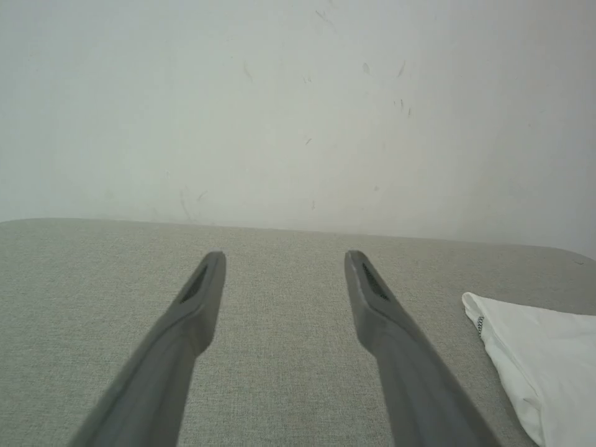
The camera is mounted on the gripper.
<question>What's the distance from my viewpoint to the surface at (387, 257)? I need it in millimetres.</question>
<answer>424</answer>
<question>If I'm looking through this camera, how far away is the surface at (246, 304)? I need it in millimetres.</question>
<answer>311</answer>
<question>What's the depth of the surface at (516, 246) in this frame? I need it in millimetres.</question>
<answer>506</answer>
<question>depth of the surface at (169, 166)
I need it in millimetres.</question>
<answer>571</answer>
<question>If you measured from the camera, how much farther would the surface at (525, 205) be than the surface at (426, 54)? I need it in millimetres.</question>
<answer>178</answer>
<question>Are the camera and the surface at (520, 288) separated by more than 790 millimeters?</question>
<answer>no</answer>
<question>Estimate the true distance between the surface at (169, 166) and the surface at (520, 288). I need it in millimetres.</question>
<answer>592</answer>
